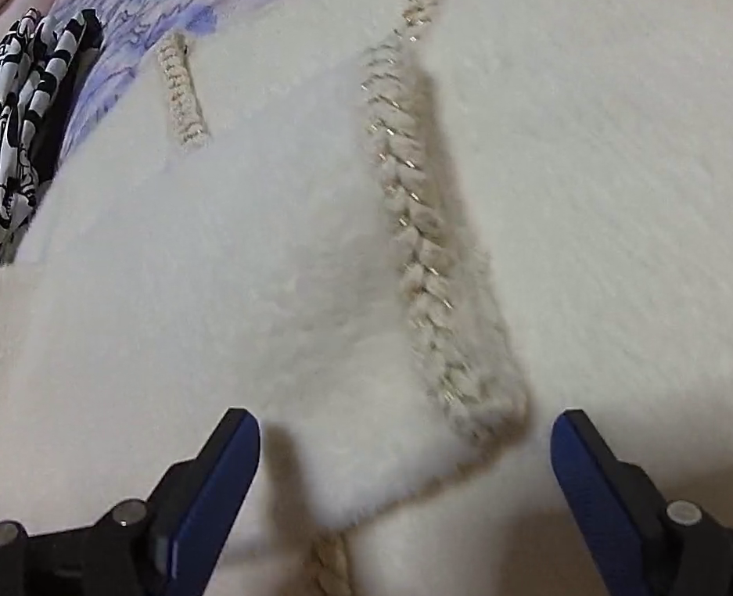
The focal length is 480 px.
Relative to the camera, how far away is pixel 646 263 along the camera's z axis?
4.00 inches

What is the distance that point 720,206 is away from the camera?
9.4 centimetres

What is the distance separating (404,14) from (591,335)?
14.0cm

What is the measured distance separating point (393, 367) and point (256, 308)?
4.9 centimetres

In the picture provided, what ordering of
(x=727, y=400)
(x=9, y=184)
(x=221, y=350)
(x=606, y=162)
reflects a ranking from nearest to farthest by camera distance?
1. (x=727, y=400)
2. (x=606, y=162)
3. (x=221, y=350)
4. (x=9, y=184)

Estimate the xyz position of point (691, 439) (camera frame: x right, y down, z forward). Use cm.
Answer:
(7.2, 3.3, 8.6)

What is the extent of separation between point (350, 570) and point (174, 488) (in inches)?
2.54

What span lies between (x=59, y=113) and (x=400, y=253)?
15.82 inches

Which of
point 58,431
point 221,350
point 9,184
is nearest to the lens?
point 221,350

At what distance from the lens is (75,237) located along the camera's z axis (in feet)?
0.777

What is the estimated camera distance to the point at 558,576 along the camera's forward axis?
0.094 metres

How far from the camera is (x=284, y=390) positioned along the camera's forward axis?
0.446ft

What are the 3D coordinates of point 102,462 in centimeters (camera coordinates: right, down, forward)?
(-11.1, 6.8, 16.9)

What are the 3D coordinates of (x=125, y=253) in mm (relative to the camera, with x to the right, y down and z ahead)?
(-108, -19, 196)

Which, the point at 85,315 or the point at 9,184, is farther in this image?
the point at 9,184

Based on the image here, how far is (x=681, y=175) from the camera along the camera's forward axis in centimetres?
10.1

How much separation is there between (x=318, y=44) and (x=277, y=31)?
3.6 centimetres

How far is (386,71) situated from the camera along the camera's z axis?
0.151 meters

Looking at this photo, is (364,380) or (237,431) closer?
(237,431)

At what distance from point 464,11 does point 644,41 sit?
0.067 meters

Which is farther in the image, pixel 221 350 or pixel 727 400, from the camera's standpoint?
pixel 221 350

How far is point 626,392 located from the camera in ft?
0.319

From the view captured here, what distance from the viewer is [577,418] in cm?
9.3
